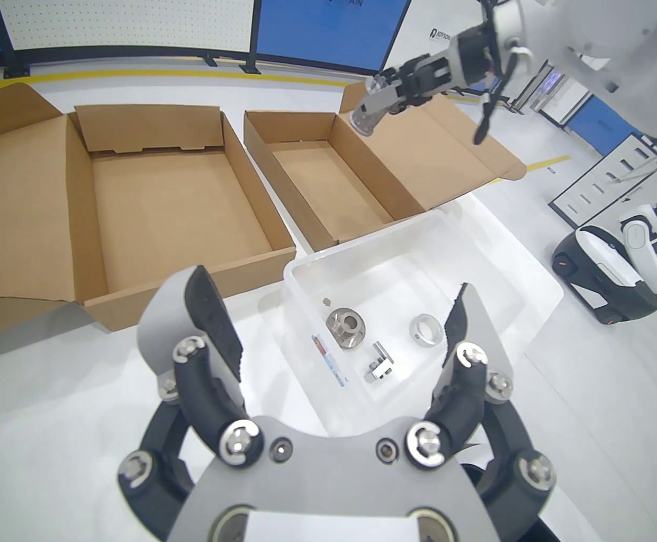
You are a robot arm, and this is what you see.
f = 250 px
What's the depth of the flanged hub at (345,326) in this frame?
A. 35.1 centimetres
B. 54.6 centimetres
A

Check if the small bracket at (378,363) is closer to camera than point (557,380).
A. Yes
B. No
A

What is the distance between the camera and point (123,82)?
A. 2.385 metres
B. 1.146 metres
B

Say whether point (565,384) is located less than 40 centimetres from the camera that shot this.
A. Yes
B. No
B

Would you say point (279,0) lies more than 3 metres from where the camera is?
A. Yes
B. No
B

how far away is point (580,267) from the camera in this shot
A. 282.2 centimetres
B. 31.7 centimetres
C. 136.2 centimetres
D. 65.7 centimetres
C

